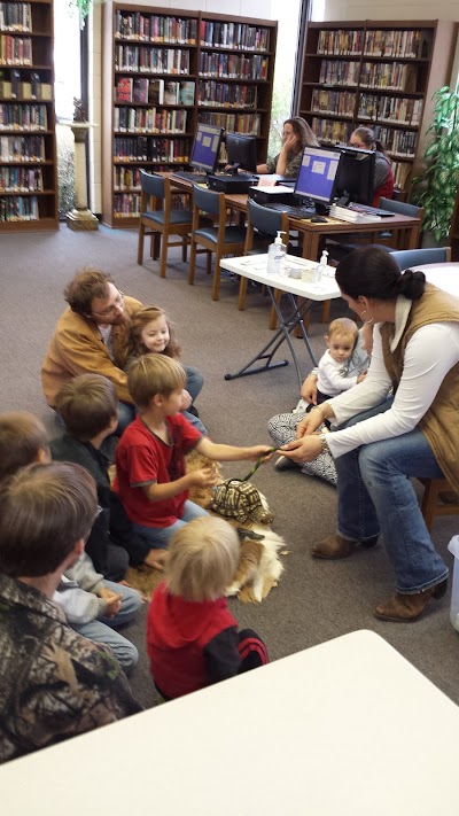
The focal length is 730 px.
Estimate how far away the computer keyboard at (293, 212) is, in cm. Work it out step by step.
Endpoints: (264, 205), (315, 211)
Real size ≈ 35.1 cm
Size in pixels = sqrt((315 - 264)^2 + (211 - 205)^2) = 51 px
Depth = focal length * real size / size in pixels = 730 * 35.1 / 51 = 502.4 cm
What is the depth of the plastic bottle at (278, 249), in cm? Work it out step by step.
Endpoints: (278, 230), (276, 273)
Real size ≈ 22.8 cm
Size in pixels = sqrt((278 - 276)^2 + (273 - 230)^2) = 43 px
Depth = focal length * real size / size in pixels = 730 * 22.8 / 43 = 387.1 cm
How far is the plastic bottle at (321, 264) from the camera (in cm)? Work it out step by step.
Endpoints: (327, 251), (314, 282)
Real size ≈ 17.3 cm
Size in pixels = sqrt((327 - 314)^2 + (282 - 251)^2) = 34 px
Depth = focal length * real size / size in pixels = 730 * 17.3 / 34 = 371.4 cm
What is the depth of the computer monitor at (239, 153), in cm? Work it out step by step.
Endpoints: (234, 133), (234, 171)
Real size ≈ 31.7 cm
Size in pixels = 171 - 133 = 38 px
Depth = focal length * real size / size in pixels = 730 * 31.7 / 38 = 609.0 cm
